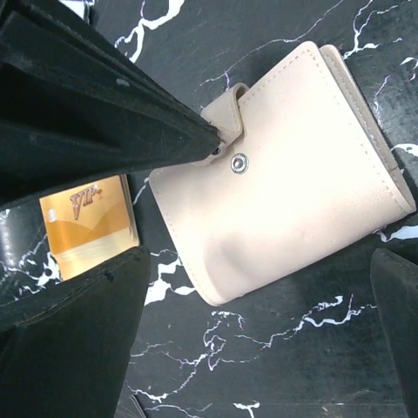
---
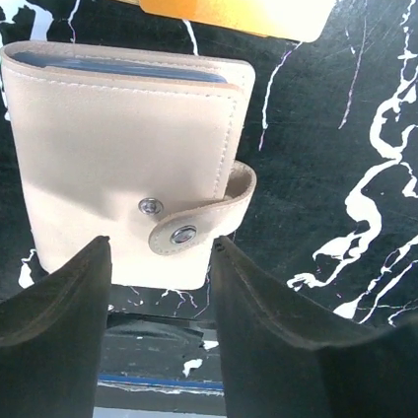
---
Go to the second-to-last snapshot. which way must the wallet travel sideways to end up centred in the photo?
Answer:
left
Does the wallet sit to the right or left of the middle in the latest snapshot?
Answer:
left
